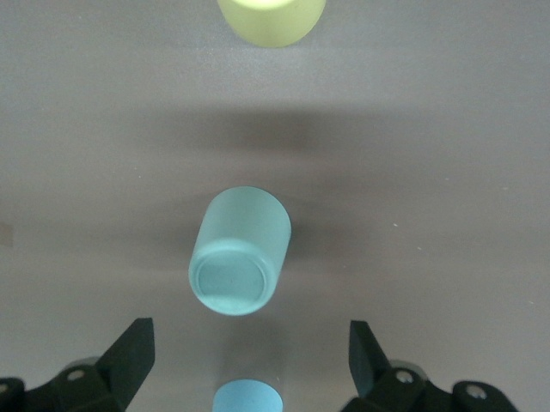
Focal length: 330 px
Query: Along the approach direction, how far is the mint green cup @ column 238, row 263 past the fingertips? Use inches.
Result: The mint green cup @ column 238, row 263: 1.7 inches.
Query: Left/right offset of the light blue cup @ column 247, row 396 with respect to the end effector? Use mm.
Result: 18 millimeters left, approximately.
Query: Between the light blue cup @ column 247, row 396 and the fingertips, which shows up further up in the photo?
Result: The fingertips are further up in the photo.
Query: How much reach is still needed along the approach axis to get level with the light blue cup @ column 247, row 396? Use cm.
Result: 15.2 centimeters forward.
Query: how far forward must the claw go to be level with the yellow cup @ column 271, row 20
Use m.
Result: Approximately 0.030 meters.
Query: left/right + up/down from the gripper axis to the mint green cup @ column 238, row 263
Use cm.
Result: Go 1.2 centimeters left and 2.1 centimeters up.
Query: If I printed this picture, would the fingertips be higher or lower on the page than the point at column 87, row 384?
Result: The fingertips are higher in the picture.
